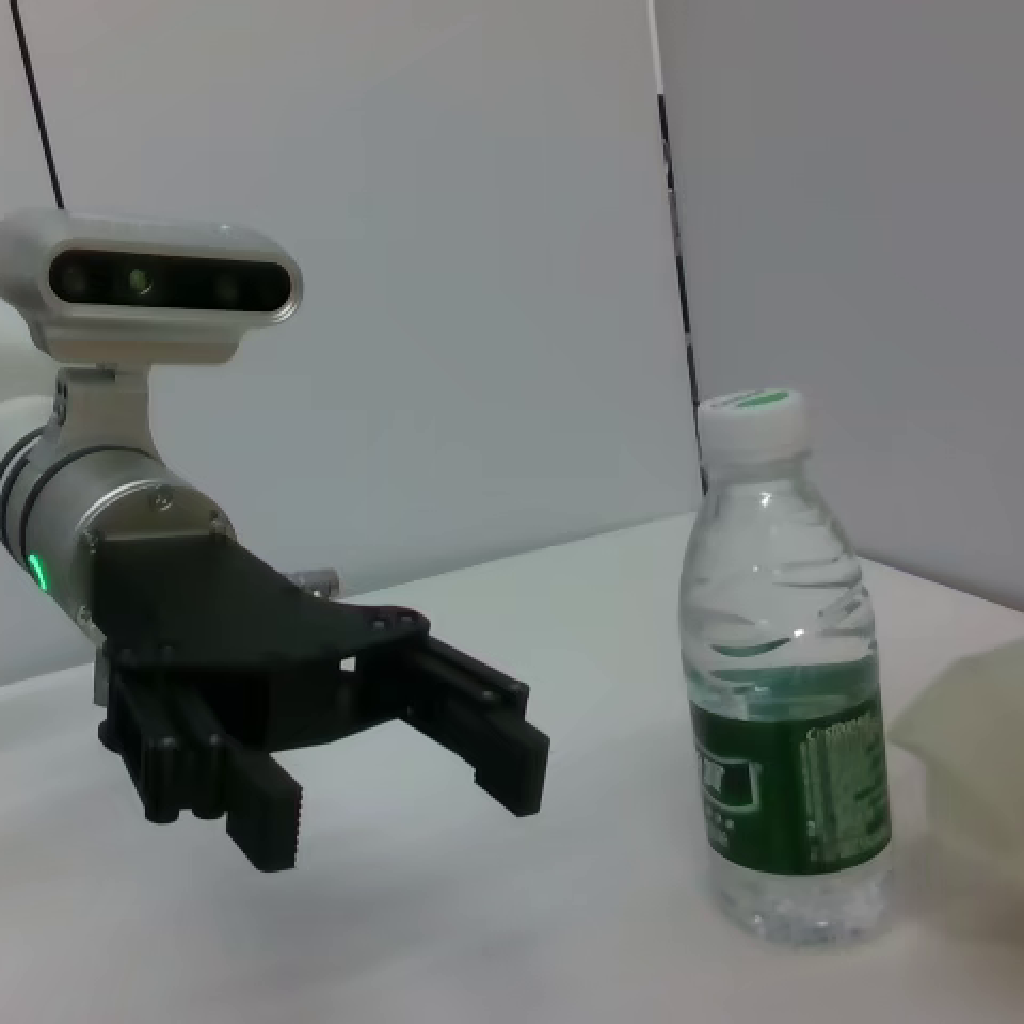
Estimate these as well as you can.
Tell me how long the bottle seen at (784,726) is, end to end. (in mm) Answer in JSON.
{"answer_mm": 179}
what depth is the bottle seen at (784,726) at
(in mm) Answer in JSON.
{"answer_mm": 401}
